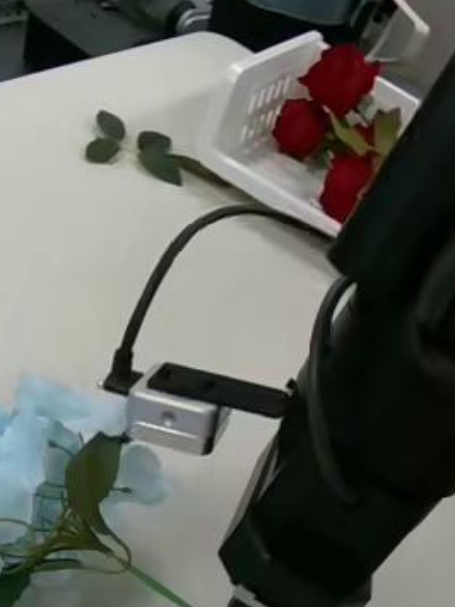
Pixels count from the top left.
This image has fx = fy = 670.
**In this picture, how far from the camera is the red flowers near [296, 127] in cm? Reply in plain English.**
The red flowers near [296, 127] sits about 82.0 cm away.

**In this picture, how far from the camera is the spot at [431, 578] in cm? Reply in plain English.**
The spot at [431, 578] sits about 46.6 cm away.

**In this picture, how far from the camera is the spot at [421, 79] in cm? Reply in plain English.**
The spot at [421, 79] sits about 213.8 cm away.

